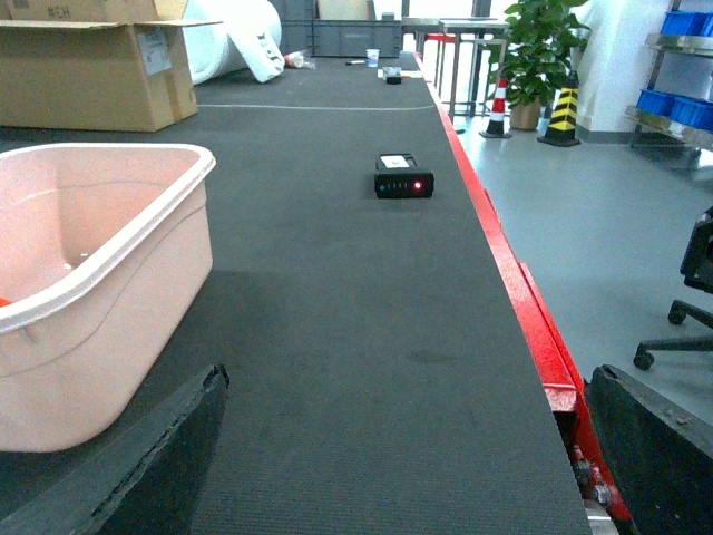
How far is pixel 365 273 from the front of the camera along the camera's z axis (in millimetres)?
558

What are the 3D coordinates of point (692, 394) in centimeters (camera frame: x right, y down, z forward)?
(107.9, 38.5, 145.2)

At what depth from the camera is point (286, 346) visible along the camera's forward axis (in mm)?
437

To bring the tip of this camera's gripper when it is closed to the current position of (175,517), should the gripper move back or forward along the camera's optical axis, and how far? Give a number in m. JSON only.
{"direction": "back", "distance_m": 0.019}

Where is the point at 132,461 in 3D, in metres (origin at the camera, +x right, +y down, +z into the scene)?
(-0.037, 0.030, 0.071)

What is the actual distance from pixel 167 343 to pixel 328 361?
0.161m

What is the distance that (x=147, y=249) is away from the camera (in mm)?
356

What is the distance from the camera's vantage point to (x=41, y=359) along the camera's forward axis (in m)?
0.267

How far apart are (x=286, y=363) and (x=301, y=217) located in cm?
33.8

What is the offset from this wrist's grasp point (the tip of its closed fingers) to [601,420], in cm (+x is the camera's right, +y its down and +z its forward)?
(4.2, 0.8, -0.6)

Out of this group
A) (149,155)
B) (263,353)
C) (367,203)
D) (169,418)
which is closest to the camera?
(169,418)

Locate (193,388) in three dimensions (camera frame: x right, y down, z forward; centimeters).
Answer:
(-3.5, 2.3, 9.1)

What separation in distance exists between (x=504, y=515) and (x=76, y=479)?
29.3 centimetres

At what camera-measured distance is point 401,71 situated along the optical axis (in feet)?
7.108

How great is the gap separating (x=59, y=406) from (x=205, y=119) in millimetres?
1164

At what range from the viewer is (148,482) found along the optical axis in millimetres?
74

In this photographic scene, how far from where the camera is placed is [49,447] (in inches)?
12.32

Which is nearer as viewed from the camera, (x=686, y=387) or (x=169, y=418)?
(x=169, y=418)

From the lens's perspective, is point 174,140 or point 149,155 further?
point 174,140

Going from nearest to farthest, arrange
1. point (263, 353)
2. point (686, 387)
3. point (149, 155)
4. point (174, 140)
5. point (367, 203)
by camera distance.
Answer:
point (263, 353)
point (149, 155)
point (367, 203)
point (174, 140)
point (686, 387)

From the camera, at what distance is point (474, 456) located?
1.089 feet

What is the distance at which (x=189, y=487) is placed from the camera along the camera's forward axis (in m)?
0.087

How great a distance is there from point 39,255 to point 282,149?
620 mm

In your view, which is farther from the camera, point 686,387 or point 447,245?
point 686,387

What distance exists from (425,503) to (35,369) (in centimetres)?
26.2

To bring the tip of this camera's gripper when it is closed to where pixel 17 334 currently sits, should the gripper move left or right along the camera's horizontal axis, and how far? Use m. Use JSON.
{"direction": "left", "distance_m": 0.203}

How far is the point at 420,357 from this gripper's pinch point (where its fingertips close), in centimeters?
33.1
